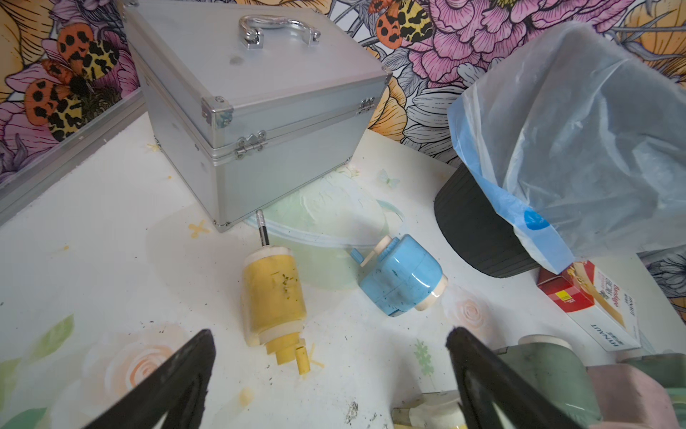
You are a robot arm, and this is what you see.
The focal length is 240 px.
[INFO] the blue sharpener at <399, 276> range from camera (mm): 255
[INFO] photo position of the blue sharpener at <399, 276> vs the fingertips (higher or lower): higher
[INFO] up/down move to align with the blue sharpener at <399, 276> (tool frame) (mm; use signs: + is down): +89
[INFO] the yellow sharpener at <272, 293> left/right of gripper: left
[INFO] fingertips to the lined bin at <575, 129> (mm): 298
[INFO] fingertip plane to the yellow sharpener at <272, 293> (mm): 78
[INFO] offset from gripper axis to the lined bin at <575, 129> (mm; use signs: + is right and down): +234, -45
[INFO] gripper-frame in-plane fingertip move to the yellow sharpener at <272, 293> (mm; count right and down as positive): -49, +53
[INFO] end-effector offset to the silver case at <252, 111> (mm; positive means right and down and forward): -67, -65, +145
